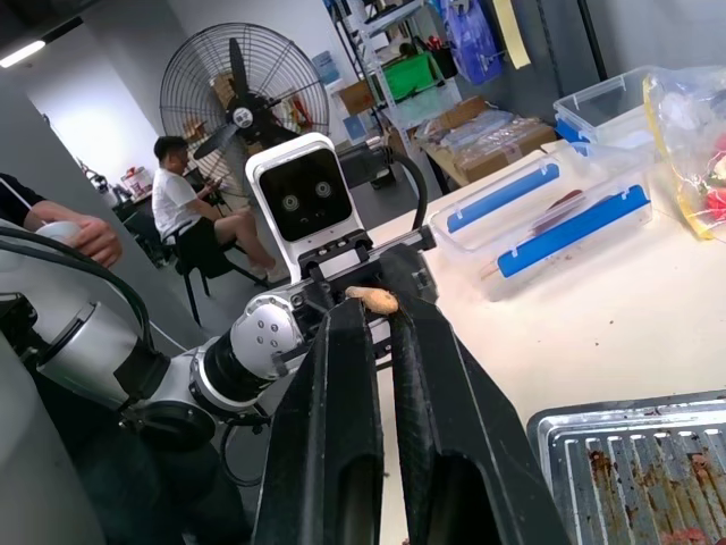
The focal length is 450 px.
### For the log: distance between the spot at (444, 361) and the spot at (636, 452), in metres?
~0.261 metres.

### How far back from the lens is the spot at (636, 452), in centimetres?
~26.1 centimetres.

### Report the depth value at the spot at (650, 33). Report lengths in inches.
~36.7 inches.

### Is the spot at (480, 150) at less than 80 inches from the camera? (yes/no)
Yes.

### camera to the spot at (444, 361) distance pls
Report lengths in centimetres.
~7.0 centimetres.

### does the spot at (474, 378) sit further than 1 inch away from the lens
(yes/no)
Yes.

